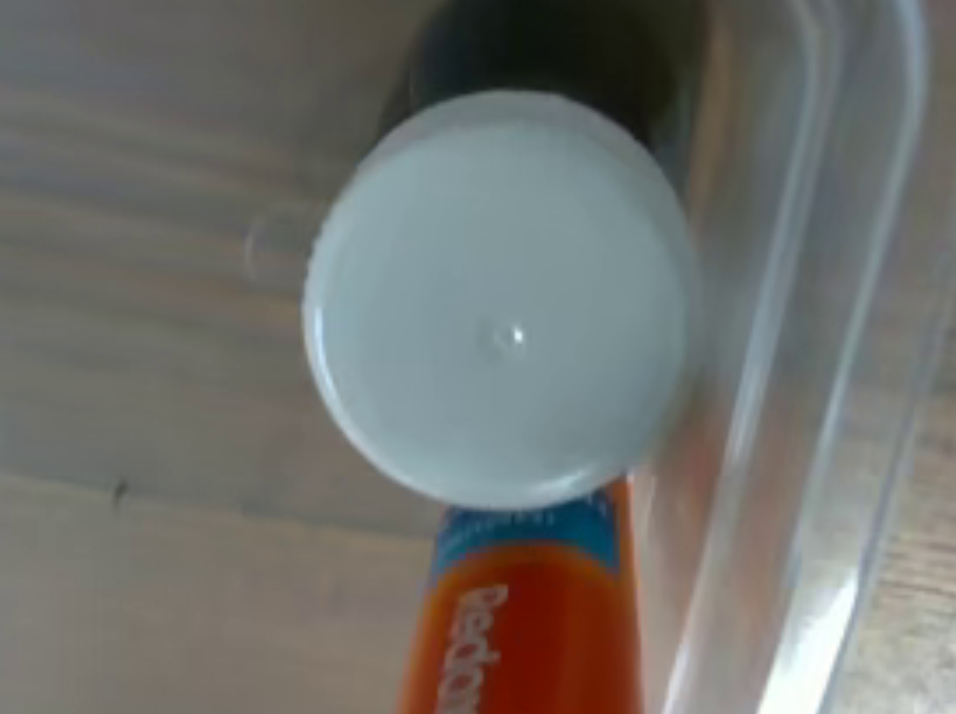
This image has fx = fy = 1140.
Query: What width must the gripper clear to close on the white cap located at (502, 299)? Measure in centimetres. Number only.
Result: 3
